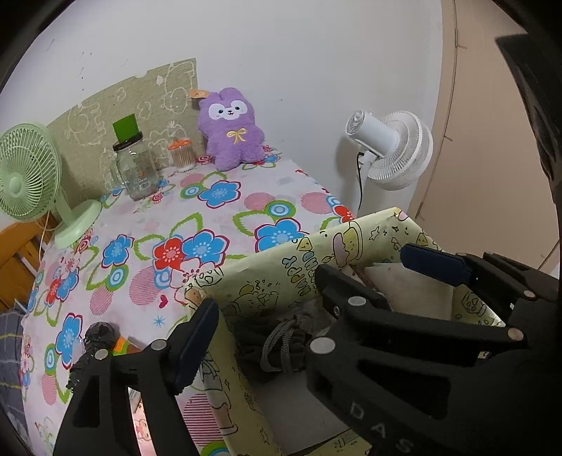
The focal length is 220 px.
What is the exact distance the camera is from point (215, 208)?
1.161ft

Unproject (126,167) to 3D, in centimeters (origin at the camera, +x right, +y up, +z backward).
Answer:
(-32.3, 16.0, -33.8)

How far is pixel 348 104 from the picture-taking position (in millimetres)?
609

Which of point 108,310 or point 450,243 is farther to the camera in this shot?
point 450,243

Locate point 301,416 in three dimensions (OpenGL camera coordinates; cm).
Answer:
(1.5, -14.6, -14.0)

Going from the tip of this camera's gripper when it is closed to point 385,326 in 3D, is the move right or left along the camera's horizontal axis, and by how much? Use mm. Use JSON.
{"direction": "right", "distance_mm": 35}

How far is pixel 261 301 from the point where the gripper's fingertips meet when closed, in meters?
0.047

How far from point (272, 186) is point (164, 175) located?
29.6 centimetres

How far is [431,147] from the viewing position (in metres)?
0.478

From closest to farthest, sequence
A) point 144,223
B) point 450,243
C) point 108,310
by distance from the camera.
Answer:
point 108,310 → point 144,223 → point 450,243

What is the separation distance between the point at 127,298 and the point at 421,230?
35.0 centimetres

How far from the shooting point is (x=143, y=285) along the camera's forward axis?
9.71 inches

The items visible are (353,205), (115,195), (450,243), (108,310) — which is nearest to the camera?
(108,310)

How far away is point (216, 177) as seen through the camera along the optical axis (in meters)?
0.430

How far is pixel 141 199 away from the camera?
39.8 centimetres

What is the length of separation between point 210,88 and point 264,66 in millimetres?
157

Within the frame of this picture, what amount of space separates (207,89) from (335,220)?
1.509 ft

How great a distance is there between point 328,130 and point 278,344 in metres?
0.705

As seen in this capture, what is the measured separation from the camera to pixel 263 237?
0.980ft

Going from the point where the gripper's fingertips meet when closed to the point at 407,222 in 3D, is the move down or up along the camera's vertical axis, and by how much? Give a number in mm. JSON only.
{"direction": "up", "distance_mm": 56}

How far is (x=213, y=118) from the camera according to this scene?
1.329 ft

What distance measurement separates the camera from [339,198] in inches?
35.74

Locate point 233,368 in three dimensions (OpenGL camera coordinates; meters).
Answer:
(-0.034, -0.084, -0.128)

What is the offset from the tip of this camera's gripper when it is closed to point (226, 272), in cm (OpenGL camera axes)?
(-3.7, 1.7, -0.8)

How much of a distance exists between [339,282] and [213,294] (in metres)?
0.090

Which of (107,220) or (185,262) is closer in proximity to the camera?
(185,262)

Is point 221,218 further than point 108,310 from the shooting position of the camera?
Yes
